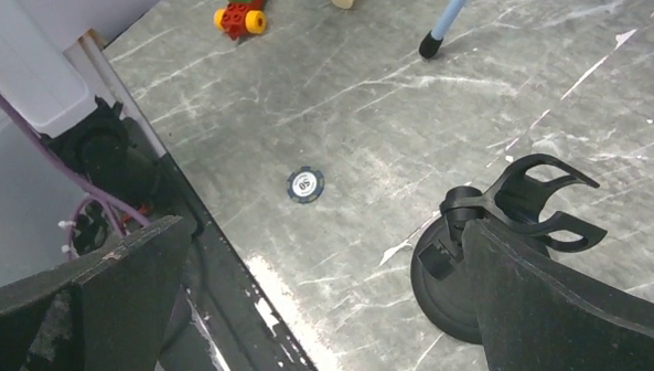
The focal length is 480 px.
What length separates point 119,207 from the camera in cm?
50.6

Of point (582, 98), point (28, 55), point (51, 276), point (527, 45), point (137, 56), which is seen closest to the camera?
point (51, 276)

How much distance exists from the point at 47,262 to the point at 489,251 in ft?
1.89

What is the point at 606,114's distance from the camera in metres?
0.42

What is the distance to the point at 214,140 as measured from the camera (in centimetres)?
55.4

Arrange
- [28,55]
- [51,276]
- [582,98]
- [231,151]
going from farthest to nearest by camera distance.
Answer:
[231,151]
[582,98]
[28,55]
[51,276]

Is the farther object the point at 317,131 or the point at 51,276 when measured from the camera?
the point at 317,131

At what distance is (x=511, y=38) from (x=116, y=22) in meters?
0.56

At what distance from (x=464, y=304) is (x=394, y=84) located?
0.24 m

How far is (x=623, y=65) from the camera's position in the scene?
16.87 inches

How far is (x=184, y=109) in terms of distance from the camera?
0.59 m

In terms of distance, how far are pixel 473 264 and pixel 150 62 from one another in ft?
1.98

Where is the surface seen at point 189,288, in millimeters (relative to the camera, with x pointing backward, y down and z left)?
(-489, 103, 138)

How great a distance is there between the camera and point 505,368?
112mm

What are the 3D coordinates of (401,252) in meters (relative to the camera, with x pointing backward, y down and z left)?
(-0.435, 0.060, -0.068)

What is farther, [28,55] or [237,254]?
[237,254]

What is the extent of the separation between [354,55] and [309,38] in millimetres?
67

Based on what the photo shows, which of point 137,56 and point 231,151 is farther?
point 137,56

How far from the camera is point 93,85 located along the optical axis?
654mm

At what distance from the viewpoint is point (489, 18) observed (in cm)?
49.3

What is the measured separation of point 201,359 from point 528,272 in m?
0.42

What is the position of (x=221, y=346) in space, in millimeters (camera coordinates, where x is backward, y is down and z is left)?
(-456, 150, 99)

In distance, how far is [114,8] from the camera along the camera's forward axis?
2.281 feet
